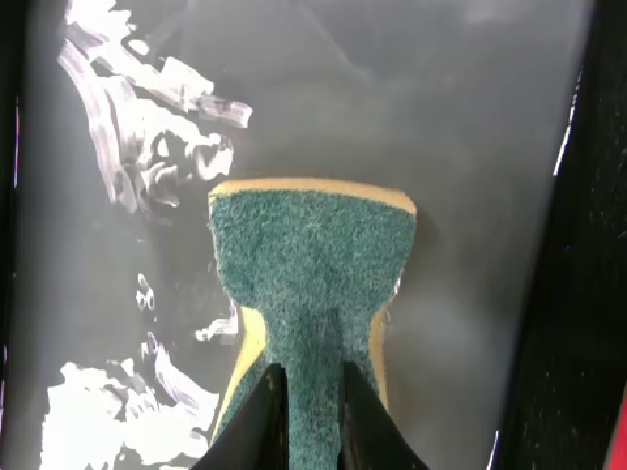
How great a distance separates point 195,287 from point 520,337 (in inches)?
4.25

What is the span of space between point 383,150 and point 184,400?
0.354 feet

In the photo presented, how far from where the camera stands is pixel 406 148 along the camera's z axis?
133mm

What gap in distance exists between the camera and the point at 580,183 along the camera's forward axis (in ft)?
0.399

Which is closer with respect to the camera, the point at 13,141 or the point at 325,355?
the point at 325,355

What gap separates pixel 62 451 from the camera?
0.151m

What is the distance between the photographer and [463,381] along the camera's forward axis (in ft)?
0.459

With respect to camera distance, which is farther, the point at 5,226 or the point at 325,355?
the point at 5,226

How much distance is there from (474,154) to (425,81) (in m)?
0.027

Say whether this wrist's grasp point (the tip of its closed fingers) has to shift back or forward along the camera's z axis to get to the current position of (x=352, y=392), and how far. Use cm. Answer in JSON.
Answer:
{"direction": "back", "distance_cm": 1.8}

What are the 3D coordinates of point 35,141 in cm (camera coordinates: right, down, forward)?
(-9.1, -3.1, 13.8)

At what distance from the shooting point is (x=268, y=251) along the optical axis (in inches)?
4.38

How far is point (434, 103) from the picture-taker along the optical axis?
0.131 m

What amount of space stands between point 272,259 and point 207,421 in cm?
7.3

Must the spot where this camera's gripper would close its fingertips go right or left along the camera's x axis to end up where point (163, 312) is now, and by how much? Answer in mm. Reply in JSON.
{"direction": "left", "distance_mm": 50}

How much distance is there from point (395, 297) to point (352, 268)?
0.116ft

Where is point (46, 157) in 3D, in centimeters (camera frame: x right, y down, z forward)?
(-8.8, -2.6, 13.9)

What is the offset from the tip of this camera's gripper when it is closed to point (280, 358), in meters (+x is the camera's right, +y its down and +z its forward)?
(-0.008, -0.002, 0.015)

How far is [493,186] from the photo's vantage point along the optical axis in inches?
5.22

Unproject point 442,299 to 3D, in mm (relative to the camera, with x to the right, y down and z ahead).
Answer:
(42, 21, 138)

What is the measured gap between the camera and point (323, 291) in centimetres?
11.0

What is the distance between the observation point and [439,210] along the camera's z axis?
0.441 feet

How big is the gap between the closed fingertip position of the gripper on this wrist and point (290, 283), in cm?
2.7

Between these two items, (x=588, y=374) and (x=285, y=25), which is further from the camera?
(x=285, y=25)

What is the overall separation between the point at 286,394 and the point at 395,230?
0.157 ft
